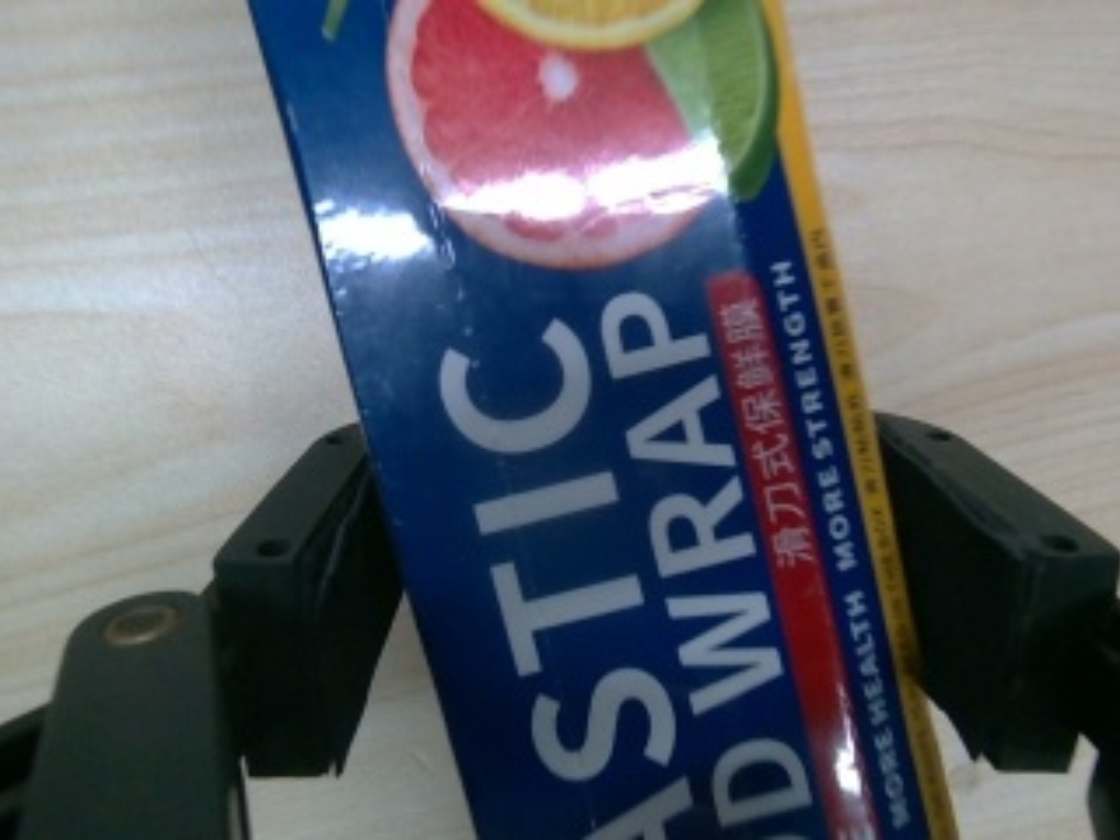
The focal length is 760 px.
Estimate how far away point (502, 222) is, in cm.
6.9
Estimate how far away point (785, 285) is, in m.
0.07
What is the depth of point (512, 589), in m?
0.07
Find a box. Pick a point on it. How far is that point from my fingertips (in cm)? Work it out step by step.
Where the fingertips would meet: pixel (621, 470), depth: about 11.4 cm
Box: pixel (603, 439), depth: about 7.0 cm
Ahead = object depth - fingertip depth = 7.0 - 11.4 = -4.4 cm
Right of the fingertips: about -0.5 cm
Down from the fingertips: about -0.6 cm
Straight-line distance = sqrt(ahead^2 + right^2 + down^2) = sqrt((-4.4)^2 + (-0.5)^2 + (-0.6)^2) = 4.5 cm
